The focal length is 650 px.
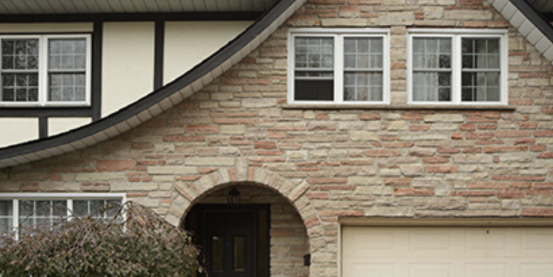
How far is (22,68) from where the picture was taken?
38.6 feet

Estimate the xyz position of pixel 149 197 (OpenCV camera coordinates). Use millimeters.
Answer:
(-2055, 960, 10500)

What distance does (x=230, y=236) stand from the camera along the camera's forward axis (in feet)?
40.0

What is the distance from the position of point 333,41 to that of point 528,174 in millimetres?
3817

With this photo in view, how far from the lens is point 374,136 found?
34.6ft

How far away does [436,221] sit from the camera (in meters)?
10.7

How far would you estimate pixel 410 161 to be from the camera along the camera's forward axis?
1050cm

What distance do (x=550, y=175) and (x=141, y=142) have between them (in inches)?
261

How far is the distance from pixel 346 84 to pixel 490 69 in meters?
2.42

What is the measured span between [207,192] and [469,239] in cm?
446

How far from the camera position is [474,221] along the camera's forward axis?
10.8 meters

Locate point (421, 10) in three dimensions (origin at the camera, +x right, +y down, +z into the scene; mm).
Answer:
(2389, -2105, 10703)

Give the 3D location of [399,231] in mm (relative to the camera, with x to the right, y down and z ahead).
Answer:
(2074, 1564, 10969)

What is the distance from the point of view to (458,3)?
10711mm

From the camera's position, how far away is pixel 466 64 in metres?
10.9

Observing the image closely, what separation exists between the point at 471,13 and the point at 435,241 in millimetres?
3850

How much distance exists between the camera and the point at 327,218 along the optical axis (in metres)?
10.4

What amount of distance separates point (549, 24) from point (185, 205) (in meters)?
6.39
